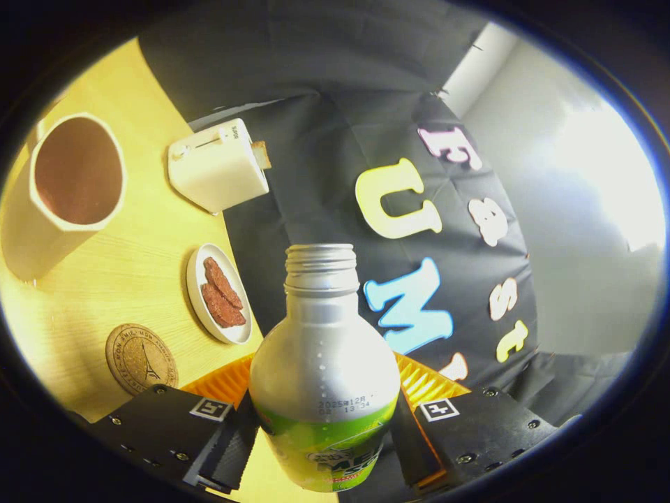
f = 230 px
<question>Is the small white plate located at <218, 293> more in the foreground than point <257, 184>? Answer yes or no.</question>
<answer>Yes</answer>
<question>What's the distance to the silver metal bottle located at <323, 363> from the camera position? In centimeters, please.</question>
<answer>The silver metal bottle located at <323, 363> appears at a camera distance of 7.2cm.</answer>
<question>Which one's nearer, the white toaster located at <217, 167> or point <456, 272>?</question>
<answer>Between the white toaster located at <217, 167> and point <456, 272>, the one more in the foreground is the white toaster located at <217, 167>.</answer>
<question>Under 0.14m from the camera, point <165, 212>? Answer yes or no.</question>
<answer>No</answer>
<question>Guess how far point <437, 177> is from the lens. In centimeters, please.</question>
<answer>In this image, the depth of point <437, 177> is roughly 86.5cm.</answer>
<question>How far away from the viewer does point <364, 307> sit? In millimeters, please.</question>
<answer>The range from the camera to point <364, 307> is 693mm.</answer>
